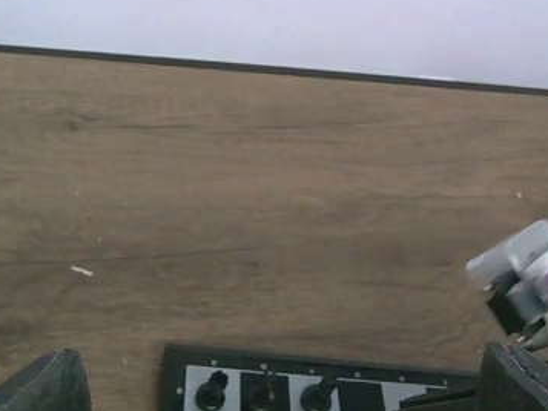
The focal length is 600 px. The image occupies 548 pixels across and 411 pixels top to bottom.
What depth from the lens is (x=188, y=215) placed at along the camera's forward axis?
0.470 metres

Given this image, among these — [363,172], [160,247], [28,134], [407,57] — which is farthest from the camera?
[407,57]

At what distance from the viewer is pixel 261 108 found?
584mm

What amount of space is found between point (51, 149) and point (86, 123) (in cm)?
4.2

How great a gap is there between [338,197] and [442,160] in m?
0.145

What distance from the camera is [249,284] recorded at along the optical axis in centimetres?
44.4

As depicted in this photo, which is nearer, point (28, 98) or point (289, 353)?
point (289, 353)

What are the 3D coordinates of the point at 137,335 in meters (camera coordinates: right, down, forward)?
(-0.088, 0.083, 0.394)

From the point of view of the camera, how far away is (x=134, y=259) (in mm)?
430

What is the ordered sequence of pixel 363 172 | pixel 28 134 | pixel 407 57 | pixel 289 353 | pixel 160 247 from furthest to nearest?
1. pixel 407 57
2. pixel 363 172
3. pixel 28 134
4. pixel 160 247
5. pixel 289 353

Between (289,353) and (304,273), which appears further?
(304,273)

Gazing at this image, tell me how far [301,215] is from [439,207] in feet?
0.465

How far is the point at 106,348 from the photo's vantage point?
1.252ft

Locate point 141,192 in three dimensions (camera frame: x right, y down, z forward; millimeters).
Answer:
(-103, -11, 473)

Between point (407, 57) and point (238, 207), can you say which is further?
point (407, 57)

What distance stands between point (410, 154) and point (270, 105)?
0.148 meters

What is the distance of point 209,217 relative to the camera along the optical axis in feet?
1.559

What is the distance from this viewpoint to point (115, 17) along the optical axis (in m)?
0.575

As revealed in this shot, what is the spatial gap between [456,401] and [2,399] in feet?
0.780

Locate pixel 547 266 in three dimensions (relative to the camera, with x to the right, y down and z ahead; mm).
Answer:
(100, 22, 220)

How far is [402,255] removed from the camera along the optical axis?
50.5 centimetres

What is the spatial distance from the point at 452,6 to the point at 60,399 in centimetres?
67.2

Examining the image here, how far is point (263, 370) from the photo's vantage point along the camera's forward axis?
1.260ft
